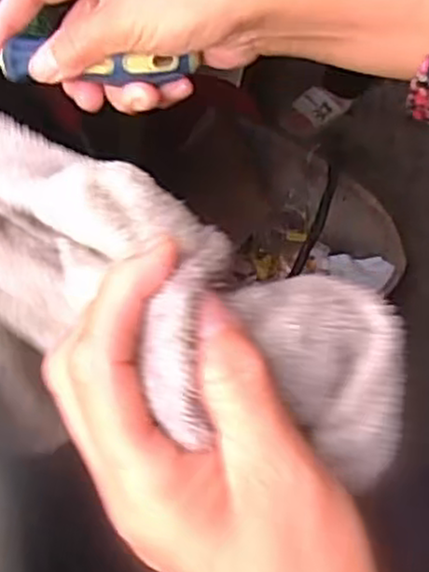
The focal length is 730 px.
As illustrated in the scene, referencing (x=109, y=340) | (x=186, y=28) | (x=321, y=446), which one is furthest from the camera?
(x=186, y=28)

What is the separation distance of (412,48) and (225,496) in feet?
0.740

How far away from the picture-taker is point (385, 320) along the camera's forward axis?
261mm

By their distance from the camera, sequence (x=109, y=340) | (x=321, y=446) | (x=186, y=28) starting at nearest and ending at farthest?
(x=109, y=340), (x=321, y=446), (x=186, y=28)

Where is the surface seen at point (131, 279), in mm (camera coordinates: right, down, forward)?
(-24, -2, 211)

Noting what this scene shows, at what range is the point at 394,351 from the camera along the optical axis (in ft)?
0.843

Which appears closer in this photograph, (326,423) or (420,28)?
(326,423)

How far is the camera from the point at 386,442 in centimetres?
25.4

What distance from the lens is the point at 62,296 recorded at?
0.289 m

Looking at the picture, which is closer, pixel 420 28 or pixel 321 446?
pixel 321 446

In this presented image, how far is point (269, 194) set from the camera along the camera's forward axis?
1579mm

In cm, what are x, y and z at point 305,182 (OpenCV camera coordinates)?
(18.7, -21.7, 155.4)

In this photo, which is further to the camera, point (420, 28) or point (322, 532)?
point (420, 28)

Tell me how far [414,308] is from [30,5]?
1518 millimetres

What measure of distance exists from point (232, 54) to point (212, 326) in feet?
0.598

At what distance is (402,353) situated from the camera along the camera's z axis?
0.258 metres

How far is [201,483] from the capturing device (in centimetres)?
20.7

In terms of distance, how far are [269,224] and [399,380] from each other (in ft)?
4.255

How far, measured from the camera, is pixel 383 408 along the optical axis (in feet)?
0.835

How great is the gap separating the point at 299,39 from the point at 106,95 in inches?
3.95

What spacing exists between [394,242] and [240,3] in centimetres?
124.9

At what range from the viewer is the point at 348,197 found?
153.6 centimetres

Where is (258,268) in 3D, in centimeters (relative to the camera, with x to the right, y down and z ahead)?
(9.0, -3.6, 155.6)
